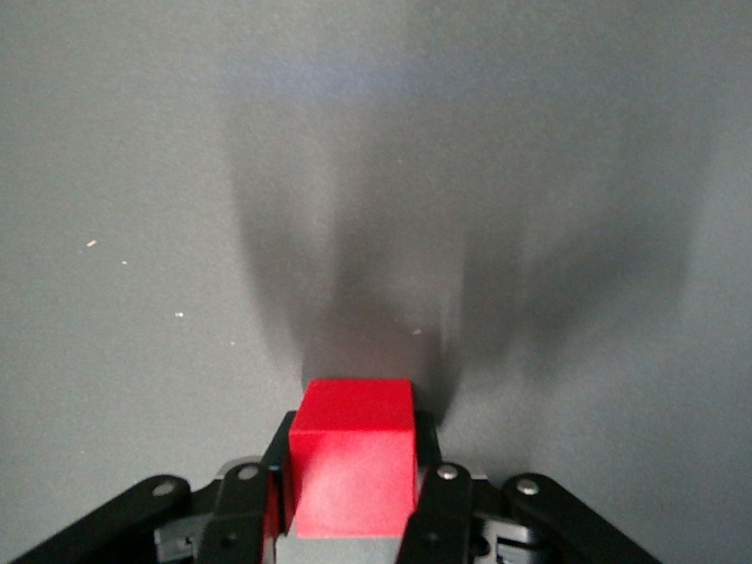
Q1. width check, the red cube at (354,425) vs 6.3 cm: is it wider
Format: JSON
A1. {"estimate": false}

